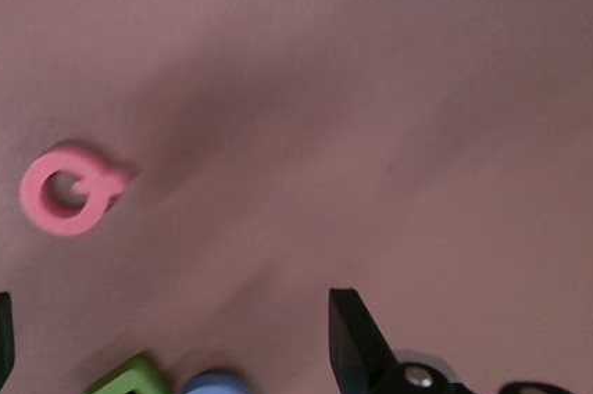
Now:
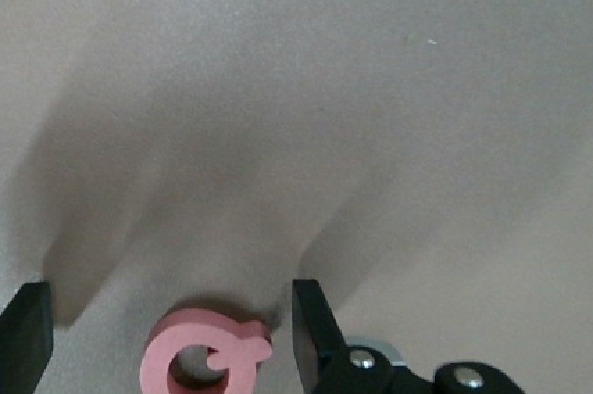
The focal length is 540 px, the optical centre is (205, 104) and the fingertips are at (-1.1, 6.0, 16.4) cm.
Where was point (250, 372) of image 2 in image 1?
[104, 201]
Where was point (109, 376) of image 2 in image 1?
[0, 182]
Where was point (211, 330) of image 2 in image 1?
[84, 163]
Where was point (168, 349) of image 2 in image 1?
[47, 168]
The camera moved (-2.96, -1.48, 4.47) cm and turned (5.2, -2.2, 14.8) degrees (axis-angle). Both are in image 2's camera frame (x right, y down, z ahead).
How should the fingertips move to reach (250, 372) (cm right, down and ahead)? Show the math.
In image 1: (104, 201)
Lens distortion: small
Without the rotation = (104, 201) rotated by (-5.2, 2.2, -14.8) degrees = (158, 272)
Parallax in y = 272 − 372 = -100 px
Pixels from centre = 272 − 104 = 168 px
Depth = (focal length × move down − pixels from centre × move ahead) ÷ parallax = (540 × (-1.48) − 168 × 4.47) ÷ (-100) = (-799.2 − 750.96) ÷ (-100) = -1550.16 ÷ (-100) = 15.5 cm
Right of the camera = (x − centre x) × depth ÷ focal length = (250 − 205) × 15.5 ÷ 540 = 1.3 cm
Down from the camera = (y − centre y) × depth ÷ focal length = (372 − 104) × 15.5 ÷ 540 = 7.7 cm
Offset = (right, down, depth) − fingertips = (1.3, 7.7, 15.5) − (-1.1, 6.0, 16.4) = (2.4, 1.7, -0.9) cm
Would the fingertips close on that exact spot? maybe
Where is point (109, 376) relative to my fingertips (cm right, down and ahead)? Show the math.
In image 1: (0, 182)
Lens distortion: small
Without the rotation = (0, 182) rotated by (-5.2, 2.2, -14.8) degrees = (52, 279)
Parallax in y = 279 − 376 = -97 px
Pixels from centre = 279 − 104 = 175 px
Depth = (focal length × move down − pixels from centre × move ahead) ÷ parallax = (540 × (-1.48) − 175 × 4.47) ÷ (-97) = (-799.2 − 782.25) ÷ (-97) = -1581.45 ÷ (-97) = 16.3 cm
Right of the camera = (x − centre x) × depth ÷ focal length = (109 − 205) × 16.3 ÷ 540 = -2.9 cm
Down from the camera = (y − centre y) × depth ÷ focal length = (376 − 104) × 16.3 ÷ 540 = 8.2 cm
Offset = (right, down, depth) − fingertips = (-2.9, 8.2, 16.3) − (-1.1, 6.0, 16.4) = (-1.8, 2.2, -0.1) cm
Would the fingertips close on that exact spot? no
